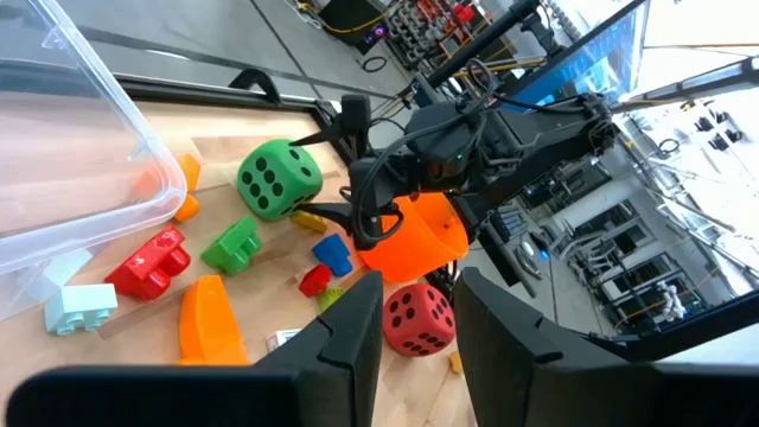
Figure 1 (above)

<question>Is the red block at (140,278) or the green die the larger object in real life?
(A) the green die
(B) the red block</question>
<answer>A</answer>
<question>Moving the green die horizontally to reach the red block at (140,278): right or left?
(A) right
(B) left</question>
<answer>B</answer>
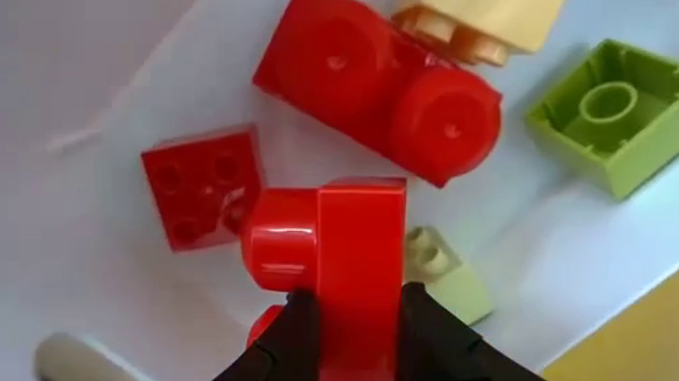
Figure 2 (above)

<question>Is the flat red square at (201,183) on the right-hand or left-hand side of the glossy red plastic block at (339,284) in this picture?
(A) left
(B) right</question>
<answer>A</answer>
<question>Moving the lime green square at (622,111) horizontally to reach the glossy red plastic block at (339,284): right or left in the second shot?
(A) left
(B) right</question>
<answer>A</answer>
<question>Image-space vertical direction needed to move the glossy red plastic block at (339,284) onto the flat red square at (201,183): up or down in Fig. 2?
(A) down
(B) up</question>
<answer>B</answer>
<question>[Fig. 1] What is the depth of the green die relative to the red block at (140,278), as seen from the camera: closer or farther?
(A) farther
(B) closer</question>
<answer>A</answer>
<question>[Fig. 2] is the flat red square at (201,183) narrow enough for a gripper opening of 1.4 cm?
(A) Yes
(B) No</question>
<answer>B</answer>
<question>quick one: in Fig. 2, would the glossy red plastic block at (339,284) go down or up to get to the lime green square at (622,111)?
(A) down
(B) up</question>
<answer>B</answer>
